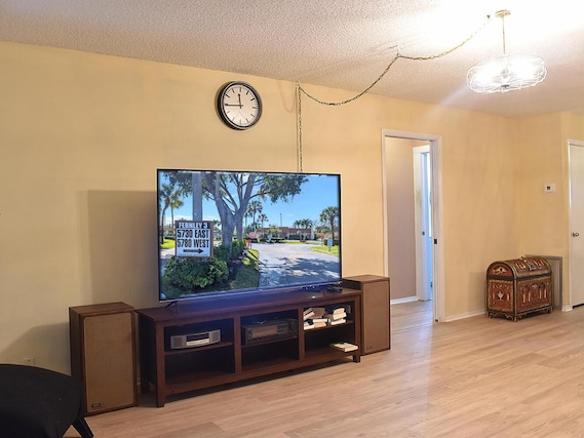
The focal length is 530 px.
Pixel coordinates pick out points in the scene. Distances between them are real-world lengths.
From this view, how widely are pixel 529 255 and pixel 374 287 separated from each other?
284 centimetres

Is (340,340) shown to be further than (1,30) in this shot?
Yes

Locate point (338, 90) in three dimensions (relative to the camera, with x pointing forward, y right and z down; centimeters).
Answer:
(466, 41, -113)

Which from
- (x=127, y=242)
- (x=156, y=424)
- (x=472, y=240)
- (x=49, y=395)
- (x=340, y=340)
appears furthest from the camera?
(x=472, y=240)

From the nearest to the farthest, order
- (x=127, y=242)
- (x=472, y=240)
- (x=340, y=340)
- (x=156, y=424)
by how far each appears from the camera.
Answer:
(x=156, y=424)
(x=127, y=242)
(x=340, y=340)
(x=472, y=240)

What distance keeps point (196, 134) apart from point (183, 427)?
2019 millimetres

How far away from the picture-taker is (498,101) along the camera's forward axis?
5.29 m

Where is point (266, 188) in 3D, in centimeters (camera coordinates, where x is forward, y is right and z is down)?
(373, -18, -22)

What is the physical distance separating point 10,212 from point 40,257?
0.33 m

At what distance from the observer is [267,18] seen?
299 centimetres

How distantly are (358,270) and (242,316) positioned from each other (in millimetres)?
1529

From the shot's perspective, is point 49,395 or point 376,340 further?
point 376,340

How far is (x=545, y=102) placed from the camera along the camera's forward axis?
537 cm

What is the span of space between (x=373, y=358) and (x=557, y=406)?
1.43 meters

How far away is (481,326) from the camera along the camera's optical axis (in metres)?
5.24

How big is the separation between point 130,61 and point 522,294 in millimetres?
4401

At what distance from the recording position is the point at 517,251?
20.7 feet

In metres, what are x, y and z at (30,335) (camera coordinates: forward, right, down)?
(3.26, -1.63, 0.73)

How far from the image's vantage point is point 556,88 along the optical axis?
15.7 feet

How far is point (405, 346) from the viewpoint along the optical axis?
4.56 metres

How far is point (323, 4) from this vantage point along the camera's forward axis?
281cm

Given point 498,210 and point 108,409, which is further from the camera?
point 498,210

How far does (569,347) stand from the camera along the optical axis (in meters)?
4.42
